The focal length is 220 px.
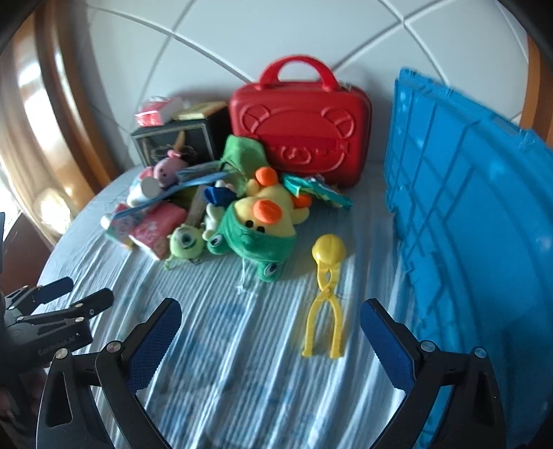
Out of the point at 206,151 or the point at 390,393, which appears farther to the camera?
the point at 206,151

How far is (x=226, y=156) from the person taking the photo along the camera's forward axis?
1.478 feet

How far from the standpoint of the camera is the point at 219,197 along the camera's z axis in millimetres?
370

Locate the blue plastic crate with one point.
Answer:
(468, 214)

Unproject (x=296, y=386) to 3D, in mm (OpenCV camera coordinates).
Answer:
(29, 219, 234)

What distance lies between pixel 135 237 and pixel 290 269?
0.321 metres

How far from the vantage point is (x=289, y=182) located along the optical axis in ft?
1.266

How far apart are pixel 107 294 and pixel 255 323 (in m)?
0.218

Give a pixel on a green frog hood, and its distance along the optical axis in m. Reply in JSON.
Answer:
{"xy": [260, 245], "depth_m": 0.319}

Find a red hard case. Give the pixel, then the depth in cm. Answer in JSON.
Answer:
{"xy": [299, 130], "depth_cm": 39.5}

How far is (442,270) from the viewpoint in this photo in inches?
6.78

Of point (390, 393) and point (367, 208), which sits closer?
point (390, 393)

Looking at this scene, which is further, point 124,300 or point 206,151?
point 206,151

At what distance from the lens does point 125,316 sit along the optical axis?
312 mm

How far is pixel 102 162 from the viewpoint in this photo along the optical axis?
24.99 inches

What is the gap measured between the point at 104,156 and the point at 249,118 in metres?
0.684

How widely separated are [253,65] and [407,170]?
0.452m

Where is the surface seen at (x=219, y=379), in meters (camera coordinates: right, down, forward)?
(-0.081, 0.221, 0.244)

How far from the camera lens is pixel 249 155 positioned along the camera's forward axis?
43.2 centimetres

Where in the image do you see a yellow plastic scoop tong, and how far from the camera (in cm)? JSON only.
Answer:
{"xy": [324, 295], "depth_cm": 30.1}

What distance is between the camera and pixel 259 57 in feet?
1.409
